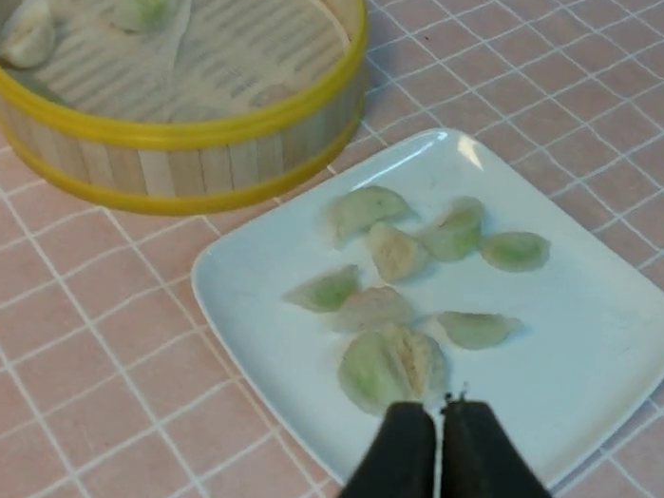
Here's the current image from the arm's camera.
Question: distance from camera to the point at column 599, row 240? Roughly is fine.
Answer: approx. 54 cm

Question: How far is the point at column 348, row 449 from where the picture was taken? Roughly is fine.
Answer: approx. 46 cm

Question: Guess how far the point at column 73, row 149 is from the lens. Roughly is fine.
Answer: approx. 54 cm

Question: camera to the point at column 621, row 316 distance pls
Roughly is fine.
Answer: approx. 52 cm

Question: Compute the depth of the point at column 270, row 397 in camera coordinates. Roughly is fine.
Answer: approx. 47 cm

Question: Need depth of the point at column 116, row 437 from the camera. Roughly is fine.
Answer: approx. 47 cm

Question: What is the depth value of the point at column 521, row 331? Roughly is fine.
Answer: approx. 51 cm

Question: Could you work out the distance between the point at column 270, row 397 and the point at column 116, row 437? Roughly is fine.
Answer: approx. 8 cm

